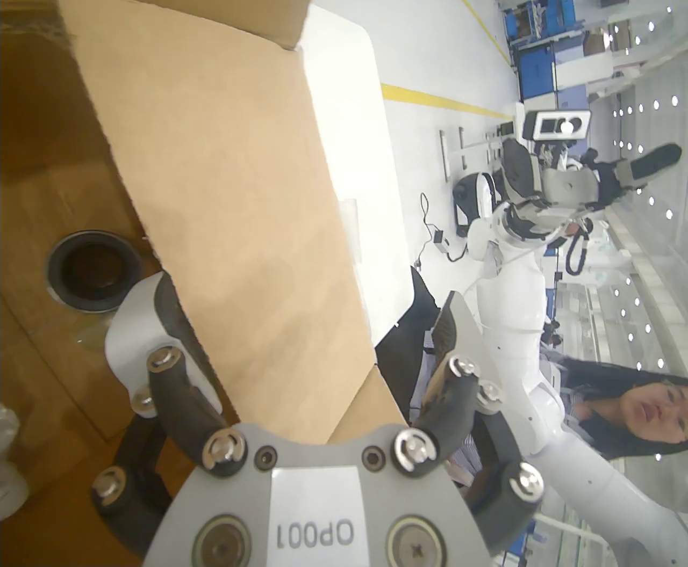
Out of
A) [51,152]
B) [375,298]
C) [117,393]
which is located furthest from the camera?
[375,298]

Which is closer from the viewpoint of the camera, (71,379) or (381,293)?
(71,379)

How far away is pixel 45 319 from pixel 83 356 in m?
0.04

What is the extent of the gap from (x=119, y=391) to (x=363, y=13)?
2214 mm

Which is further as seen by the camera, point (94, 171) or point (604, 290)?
point (604, 290)

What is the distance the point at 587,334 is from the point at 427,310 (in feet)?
17.58

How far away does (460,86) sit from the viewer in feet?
9.80

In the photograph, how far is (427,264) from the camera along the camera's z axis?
7.648 ft

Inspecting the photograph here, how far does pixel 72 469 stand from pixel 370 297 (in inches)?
17.71

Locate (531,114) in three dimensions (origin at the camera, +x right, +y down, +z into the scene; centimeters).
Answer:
(24.5, -19.7, 28.9)

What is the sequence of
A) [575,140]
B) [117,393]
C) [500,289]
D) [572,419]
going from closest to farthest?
[117,393]
[575,140]
[500,289]
[572,419]

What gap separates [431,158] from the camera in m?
2.35

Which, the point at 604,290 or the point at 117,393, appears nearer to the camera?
the point at 117,393

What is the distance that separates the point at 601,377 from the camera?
623 millimetres

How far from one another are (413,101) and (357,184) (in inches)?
83.88

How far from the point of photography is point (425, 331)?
2.917 ft

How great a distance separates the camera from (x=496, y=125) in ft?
15.51

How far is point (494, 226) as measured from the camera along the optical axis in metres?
0.36

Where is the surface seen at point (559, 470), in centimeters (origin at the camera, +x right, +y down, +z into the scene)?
(37.1, 30.5, 37.3)

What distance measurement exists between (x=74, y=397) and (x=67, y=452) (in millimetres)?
46

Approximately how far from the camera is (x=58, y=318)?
182 millimetres

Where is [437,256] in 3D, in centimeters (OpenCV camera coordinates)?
(109.7, -22.4, 253.1)

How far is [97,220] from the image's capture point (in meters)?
0.20
